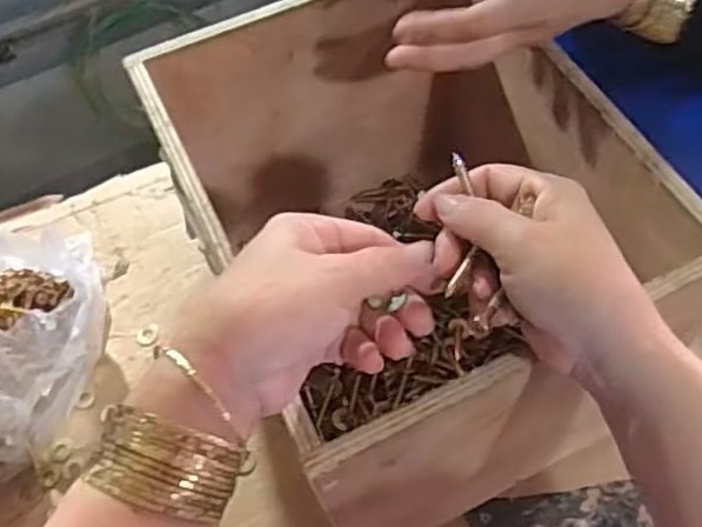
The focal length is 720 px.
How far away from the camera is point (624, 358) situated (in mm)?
289

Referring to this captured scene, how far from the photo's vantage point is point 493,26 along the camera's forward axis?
16.71 inches

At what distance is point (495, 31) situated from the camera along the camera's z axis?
42.6cm

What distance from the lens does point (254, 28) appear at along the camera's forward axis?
52.8 centimetres

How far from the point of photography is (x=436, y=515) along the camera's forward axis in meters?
0.510

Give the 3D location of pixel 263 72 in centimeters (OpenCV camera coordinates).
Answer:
(-6.4, -14.4, 55.8)

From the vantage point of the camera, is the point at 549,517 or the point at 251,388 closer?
the point at 251,388

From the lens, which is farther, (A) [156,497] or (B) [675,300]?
(B) [675,300]

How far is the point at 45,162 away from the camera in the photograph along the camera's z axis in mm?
2128

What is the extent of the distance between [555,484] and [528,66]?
1.037 feet

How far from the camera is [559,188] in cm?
32.7

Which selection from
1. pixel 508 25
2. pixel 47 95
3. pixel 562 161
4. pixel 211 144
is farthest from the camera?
pixel 47 95

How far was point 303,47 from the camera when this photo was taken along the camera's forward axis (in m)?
0.554

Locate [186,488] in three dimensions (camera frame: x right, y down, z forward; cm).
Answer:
(-5.8, 8.0, 25.9)

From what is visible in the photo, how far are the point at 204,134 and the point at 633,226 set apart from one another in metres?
0.320

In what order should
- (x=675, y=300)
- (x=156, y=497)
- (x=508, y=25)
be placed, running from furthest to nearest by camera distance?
1. (x=508, y=25)
2. (x=675, y=300)
3. (x=156, y=497)

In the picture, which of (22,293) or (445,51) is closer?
(445,51)

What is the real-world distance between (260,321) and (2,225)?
573mm

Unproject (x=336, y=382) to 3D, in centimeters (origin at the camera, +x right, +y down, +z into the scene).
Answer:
(-1.0, 9.8, 58.6)

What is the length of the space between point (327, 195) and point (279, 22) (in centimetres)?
19.4

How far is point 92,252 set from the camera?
0.724 m

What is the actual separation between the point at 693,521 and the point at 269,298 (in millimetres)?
196

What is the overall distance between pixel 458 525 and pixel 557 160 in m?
0.282
